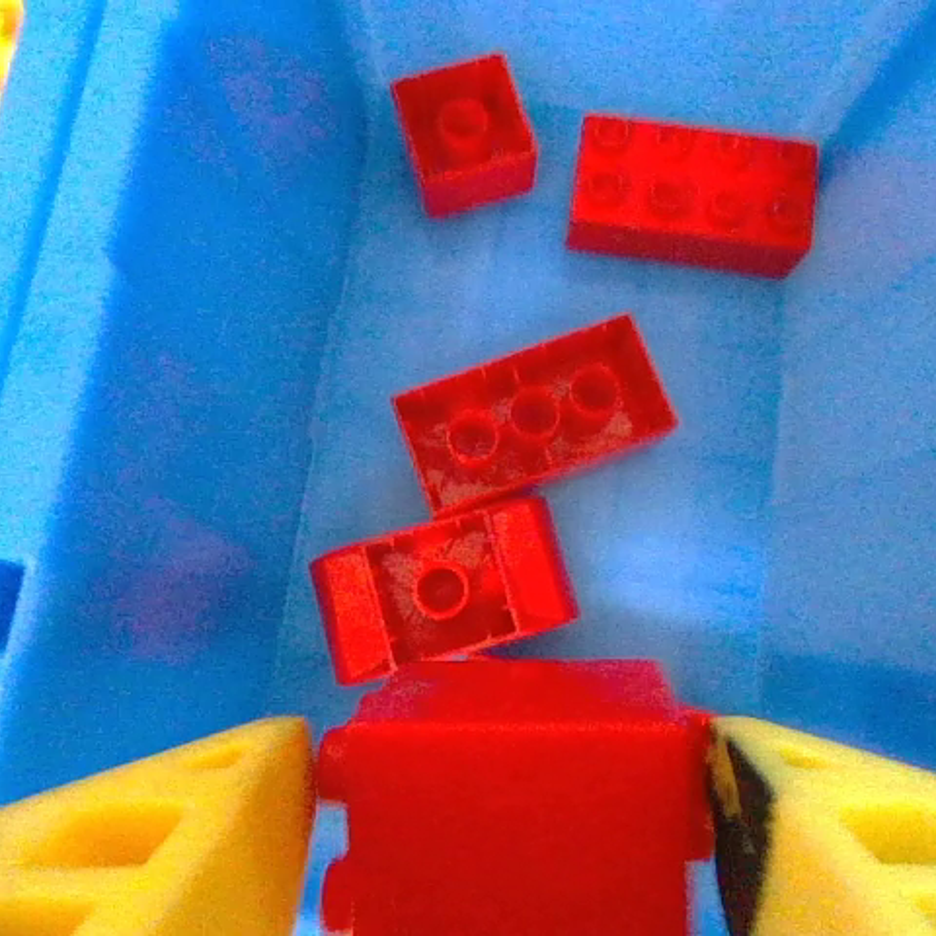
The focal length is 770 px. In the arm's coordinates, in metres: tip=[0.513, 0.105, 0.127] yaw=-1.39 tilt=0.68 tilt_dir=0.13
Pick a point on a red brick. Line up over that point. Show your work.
Red brick: pixel (507, 818)
Going straight down, the gripper lands at: (510, 759)
Gap right in the picture ~ -0.001 m
Gap up in the picture ~ -0.005 m
Picture right, in the arm's axes = (cos(yaw), sin(yaw)) = (cos(-1.39), sin(-1.39)) = (0.180, -0.984)
Picture up, in the arm's axes = (-sin(yaw), cos(yaw)) = (0.984, 0.180)
Move = gap right * picture right + gap up * picture up = -0.001 * (0.180, -0.984) + (-0.005) * (0.984, 0.180) = (-0.005, 0.000) m
Target = tip + move = (0.513, 0.105) + (-0.005, 0.000) = (0.508, 0.105) m
Length of the move = sqrt((-0.005)**2 + 0.000**2) = 0.005 m
Lined up before moving (within 0.02 m)? 0.005 < 0.02, so yes
